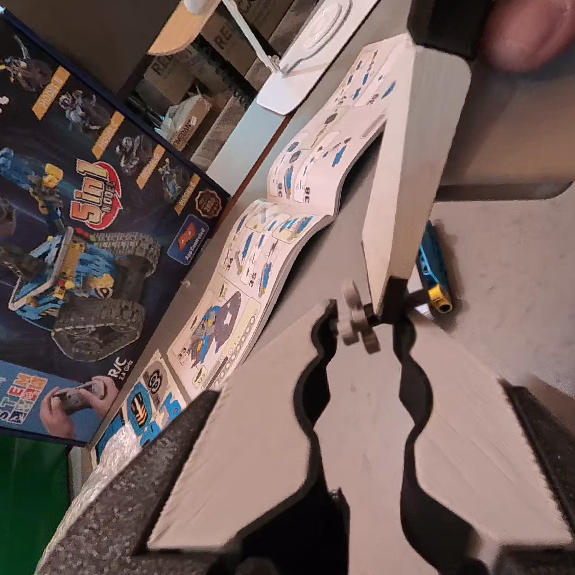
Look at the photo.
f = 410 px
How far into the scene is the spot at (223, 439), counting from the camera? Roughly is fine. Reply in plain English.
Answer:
From the lens, the spot at (223, 439) is about 8 centimetres away.
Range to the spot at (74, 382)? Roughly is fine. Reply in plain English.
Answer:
The spot at (74, 382) appears at a camera distance of 46 centimetres.
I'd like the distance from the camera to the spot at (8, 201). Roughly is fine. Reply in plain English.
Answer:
The camera is separated from the spot at (8, 201) by 42 centimetres.
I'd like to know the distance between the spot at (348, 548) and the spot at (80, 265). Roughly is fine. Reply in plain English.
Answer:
The 3D distance between the spot at (348, 548) and the spot at (80, 265) comes to 38 centimetres.
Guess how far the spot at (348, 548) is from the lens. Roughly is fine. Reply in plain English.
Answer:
The camera's distance to the spot at (348, 548) comes out to 17 centimetres.
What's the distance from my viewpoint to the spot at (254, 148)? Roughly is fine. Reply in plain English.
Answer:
The spot at (254, 148) sits 54 centimetres from the camera.
